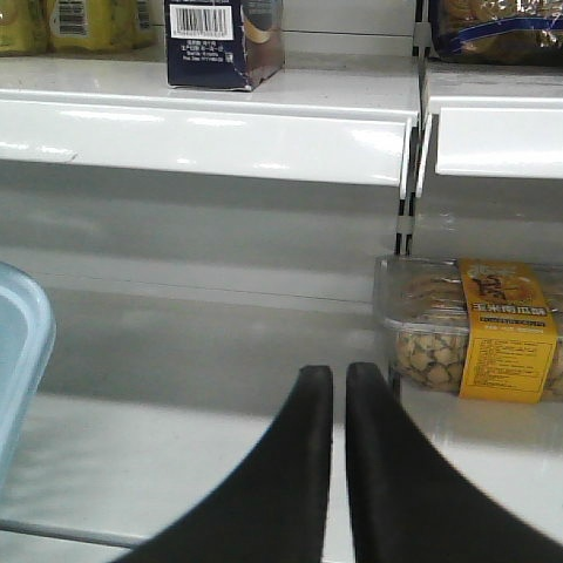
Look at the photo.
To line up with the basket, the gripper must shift left.
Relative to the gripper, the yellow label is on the right.
